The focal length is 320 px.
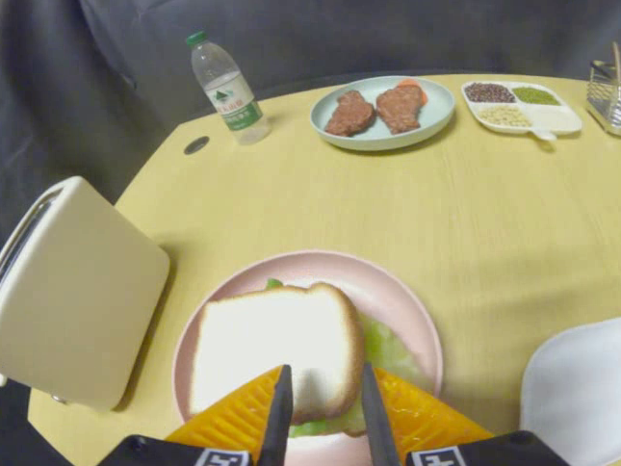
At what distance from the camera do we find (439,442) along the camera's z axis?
0.071 m

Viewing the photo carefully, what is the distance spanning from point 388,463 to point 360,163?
35.5 centimetres

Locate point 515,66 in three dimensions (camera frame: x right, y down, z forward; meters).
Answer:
(0.401, -0.397, 0.450)

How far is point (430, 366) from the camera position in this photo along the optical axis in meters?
0.177

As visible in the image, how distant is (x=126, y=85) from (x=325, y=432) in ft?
2.997

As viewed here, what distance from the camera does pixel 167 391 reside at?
22.8 cm

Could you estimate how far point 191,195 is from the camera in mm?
441

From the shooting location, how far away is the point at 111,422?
0.699 ft

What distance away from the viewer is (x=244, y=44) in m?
0.567

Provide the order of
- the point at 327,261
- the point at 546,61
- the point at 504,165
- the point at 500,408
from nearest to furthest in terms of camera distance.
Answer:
1. the point at 500,408
2. the point at 327,261
3. the point at 504,165
4. the point at 546,61

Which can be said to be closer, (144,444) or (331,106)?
(144,444)

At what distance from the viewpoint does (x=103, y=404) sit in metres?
0.219

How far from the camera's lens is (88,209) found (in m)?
0.237

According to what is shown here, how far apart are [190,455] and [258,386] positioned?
0.200 ft

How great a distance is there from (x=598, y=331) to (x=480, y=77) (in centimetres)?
52.5

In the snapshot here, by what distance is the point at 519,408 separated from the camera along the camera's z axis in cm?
15.0

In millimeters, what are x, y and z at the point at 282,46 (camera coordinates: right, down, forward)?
(-68, -460, 565)

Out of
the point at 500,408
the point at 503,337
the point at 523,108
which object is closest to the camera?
the point at 500,408

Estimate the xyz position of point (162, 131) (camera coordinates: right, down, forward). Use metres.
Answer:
(-0.418, -0.329, 0.774)

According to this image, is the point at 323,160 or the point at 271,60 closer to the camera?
the point at 323,160

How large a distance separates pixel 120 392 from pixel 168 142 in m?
0.614

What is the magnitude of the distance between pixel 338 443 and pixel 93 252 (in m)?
0.270

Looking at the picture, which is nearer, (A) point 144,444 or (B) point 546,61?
(A) point 144,444
